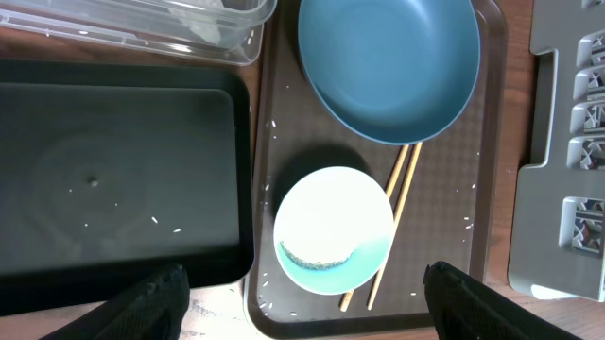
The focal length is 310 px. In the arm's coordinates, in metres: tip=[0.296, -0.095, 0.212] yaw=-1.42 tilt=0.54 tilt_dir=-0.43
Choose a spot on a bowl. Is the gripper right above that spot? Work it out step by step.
Bowl: pixel (335, 228)
Going straight down, the gripper lands at: (234, 201)
Error right in the image: about 0.102 m
Error up in the image: about -0.029 m
Image right, in the arm's axes = (cos(yaw), sin(yaw)) = (cos(-1.42), sin(-1.42)) = (0.150, -0.989)
Image up, in the arm's axes = (-sin(yaw), cos(yaw)) = (0.989, 0.150)
Move = error right * image right + error up * image up = 0.102 * (0.150, -0.989) + (-0.029) * (0.989, 0.150) = (-0.013, -0.105) m
New position = tip + move = (0.296, -0.095) + (-0.013, -0.105) = (0.283, -0.200) m
Distance to move = sqrt((-0.013)^2 + (-0.105)^2) = 0.106 m
Lined up (within 0.02 m)? 0.106 >= 0.02, so no
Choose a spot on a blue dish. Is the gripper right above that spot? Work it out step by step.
Blue dish: pixel (391, 50)
Going straight down, the gripper lands at: (234, 201)
Error right in the image: about 0.170 m
Error up in the image: about 0.167 m
Image right, in the arm's axes = (cos(yaw), sin(yaw)) = (cos(-1.42), sin(-1.42)) = (0.150, -0.989)
Image up, in the arm's axes = (-sin(yaw), cos(yaw)) = (0.989, 0.150)
Move = error right * image right + error up * image up = 0.170 * (0.150, -0.989) + 0.167 * (0.989, 0.150) = (0.191, -0.143) m
New position = tip + move = (0.296, -0.095) + (0.191, -0.143) = (0.487, -0.238) m
Distance to move = sqrt(0.191^2 + (-0.143)^2) = 0.239 m
Lined up (within 0.02 m)? 0.239 >= 0.02, so no
